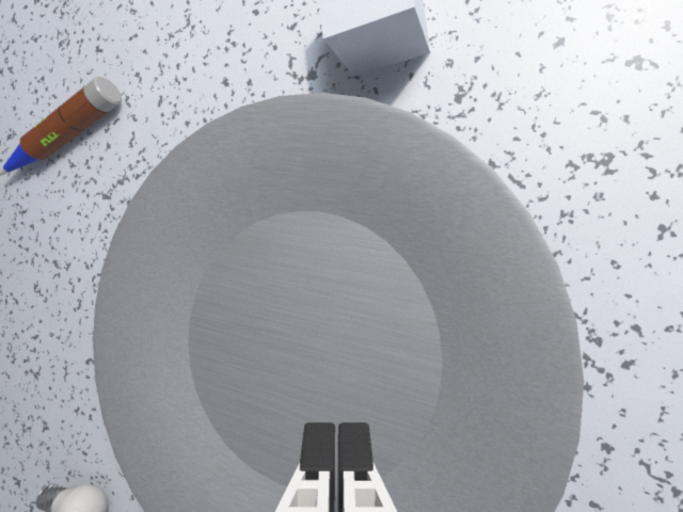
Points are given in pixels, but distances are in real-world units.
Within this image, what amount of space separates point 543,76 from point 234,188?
143 millimetres

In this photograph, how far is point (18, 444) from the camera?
27.5cm

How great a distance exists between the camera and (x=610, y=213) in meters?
0.156

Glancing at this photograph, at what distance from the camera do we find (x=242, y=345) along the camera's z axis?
0.685 feet

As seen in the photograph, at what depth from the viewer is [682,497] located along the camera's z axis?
148mm

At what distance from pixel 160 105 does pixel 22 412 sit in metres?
0.219

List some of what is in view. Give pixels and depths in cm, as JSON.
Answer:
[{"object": "bulb", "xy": [72, 499], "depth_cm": 22.9}, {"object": "marker", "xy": [64, 123], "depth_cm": 24.0}, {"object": "plate", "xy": [334, 317], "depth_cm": 19.1}, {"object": "cube", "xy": [375, 32], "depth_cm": 16.0}]

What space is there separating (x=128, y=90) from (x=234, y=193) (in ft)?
0.342

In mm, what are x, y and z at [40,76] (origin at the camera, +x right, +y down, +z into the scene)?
(-195, -116, 270)

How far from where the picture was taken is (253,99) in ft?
0.697

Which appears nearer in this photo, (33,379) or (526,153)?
(526,153)

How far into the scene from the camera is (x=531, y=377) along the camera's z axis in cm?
15.1

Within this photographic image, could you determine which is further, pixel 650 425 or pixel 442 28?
pixel 442 28

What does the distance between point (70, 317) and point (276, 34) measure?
8.14 inches

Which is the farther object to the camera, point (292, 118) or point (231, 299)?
point (231, 299)

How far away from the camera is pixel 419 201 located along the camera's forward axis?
0.556 ft

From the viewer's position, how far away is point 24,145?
0.250 meters

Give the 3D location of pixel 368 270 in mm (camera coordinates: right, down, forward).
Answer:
(12, 6, 186)
